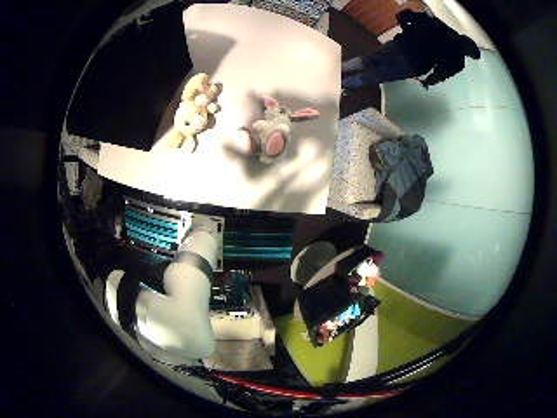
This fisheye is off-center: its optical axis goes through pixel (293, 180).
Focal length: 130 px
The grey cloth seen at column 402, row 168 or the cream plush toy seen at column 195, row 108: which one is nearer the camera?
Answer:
the cream plush toy
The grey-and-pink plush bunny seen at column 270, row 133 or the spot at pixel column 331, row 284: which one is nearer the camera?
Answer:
the grey-and-pink plush bunny seen at column 270, row 133
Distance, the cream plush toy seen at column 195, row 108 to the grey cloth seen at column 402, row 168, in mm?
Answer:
1411 millimeters
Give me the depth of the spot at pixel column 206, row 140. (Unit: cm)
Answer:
28.1 centimeters
